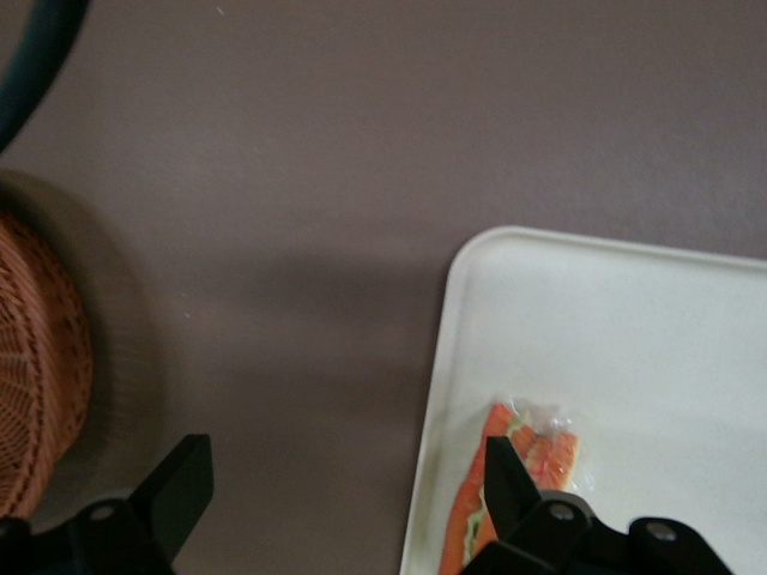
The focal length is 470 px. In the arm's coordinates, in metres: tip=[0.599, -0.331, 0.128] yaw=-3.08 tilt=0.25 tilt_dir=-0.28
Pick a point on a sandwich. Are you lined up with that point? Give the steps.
Sandwich: pixel (556, 462)
Going straight down, the gripper lands at: (415, 361)
Gap right in the image ~ 0.080 m
Gap up in the image ~ -0.043 m
Image right, in the arm's axes = (cos(yaw), sin(yaw)) = (cos(-3.08), sin(-3.08)) = (-0.998, -0.062)
Image up, in the arm's axes = (-sin(yaw), cos(yaw)) = (0.062, -0.998)
Move = gap right * image right + gap up * image up = 0.080 * (-0.998, -0.062) + (-0.043) * (0.062, -0.998) = (-0.083, 0.038) m
Target = tip + move = (0.599, -0.331) + (-0.083, 0.038) = (0.516, -0.293) m
Distance to move = sqrt((-0.083)**2 + 0.038**2) = 0.091 m
Lined up (within 0.02 m)? 0.091 >= 0.02, so no
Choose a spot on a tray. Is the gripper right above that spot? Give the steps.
Tray: pixel (623, 347)
Going straight down, the gripper lands at: (415, 361)
Gap right in the image ~ 0.118 m
Gap up in the image ~ 0.013 m
Image right, in the arm's axes = (cos(yaw), sin(yaw)) = (cos(-3.08), sin(-3.08)) = (-0.998, -0.062)
Image up, in the arm's axes = (-sin(yaw), cos(yaw)) = (0.062, -0.998)
Move = gap right * image right + gap up * image up = 0.118 * (-0.998, -0.062) + 0.013 * (0.062, -0.998) = (-0.117, -0.020) m
Target = tip + move = (0.599, -0.331) + (-0.117, -0.020) = (0.482, -0.351) m
Distance to move = sqrt((-0.117)**2 + (-0.020)**2) = 0.119 m
Lined up (within 0.02 m)? 0.119 >= 0.02, so no
